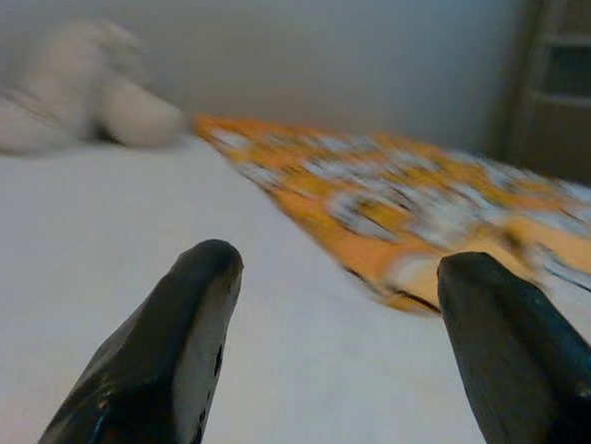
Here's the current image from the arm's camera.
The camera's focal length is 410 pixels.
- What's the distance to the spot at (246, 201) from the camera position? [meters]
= 0.719
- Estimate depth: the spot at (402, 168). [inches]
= 39.9
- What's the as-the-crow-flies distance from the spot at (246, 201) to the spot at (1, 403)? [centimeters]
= 47.8
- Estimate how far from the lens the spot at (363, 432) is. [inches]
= 11.6
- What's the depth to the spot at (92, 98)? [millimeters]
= 965
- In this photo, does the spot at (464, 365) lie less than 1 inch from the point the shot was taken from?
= Nope
